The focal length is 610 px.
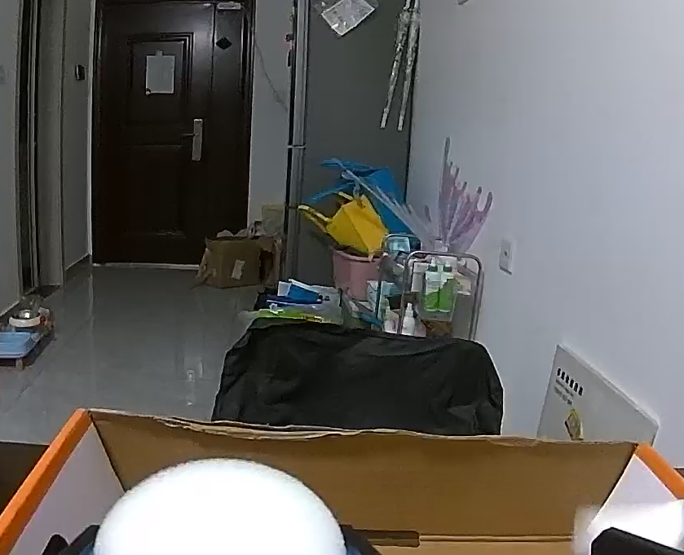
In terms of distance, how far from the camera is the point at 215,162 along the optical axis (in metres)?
4.49

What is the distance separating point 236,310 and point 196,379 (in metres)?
1.07

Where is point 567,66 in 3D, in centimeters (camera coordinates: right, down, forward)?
(57.0, -53.3, 138.0)

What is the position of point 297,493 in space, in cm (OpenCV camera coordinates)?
(-1.0, 5.0, 13.6)

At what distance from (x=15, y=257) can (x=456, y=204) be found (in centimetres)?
232.9

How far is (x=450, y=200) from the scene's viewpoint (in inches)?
88.85

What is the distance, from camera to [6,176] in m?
2.81

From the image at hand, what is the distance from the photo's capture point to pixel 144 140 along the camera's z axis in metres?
4.37

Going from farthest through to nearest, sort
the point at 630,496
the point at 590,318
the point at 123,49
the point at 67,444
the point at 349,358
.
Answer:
the point at 123,49, the point at 590,318, the point at 349,358, the point at 630,496, the point at 67,444

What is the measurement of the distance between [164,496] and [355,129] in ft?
9.20

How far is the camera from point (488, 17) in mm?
1863

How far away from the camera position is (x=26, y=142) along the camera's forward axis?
3143 millimetres

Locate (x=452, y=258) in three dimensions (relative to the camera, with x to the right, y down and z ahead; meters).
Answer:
(0.344, -0.064, 1.876)

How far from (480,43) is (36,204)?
8.823 ft

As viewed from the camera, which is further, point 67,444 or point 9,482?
point 9,482

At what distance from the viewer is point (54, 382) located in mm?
2268

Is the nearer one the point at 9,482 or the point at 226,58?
the point at 9,482

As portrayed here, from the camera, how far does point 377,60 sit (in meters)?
2.77

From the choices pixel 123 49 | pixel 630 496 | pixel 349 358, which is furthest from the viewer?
pixel 123 49

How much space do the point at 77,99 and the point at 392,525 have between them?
4289 millimetres

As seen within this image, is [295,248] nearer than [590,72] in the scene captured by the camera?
No

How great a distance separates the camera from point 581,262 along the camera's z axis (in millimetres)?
1327

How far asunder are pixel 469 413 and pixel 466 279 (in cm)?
84.2
